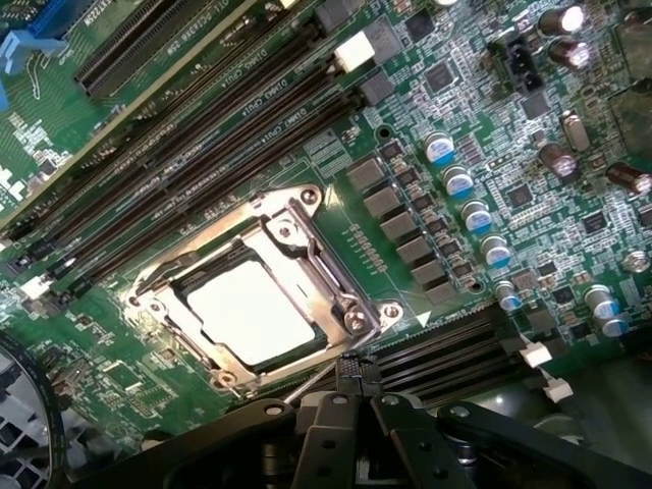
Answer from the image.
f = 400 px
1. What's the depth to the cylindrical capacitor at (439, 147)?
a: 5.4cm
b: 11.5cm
b
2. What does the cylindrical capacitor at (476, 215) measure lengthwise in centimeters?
1.1cm.
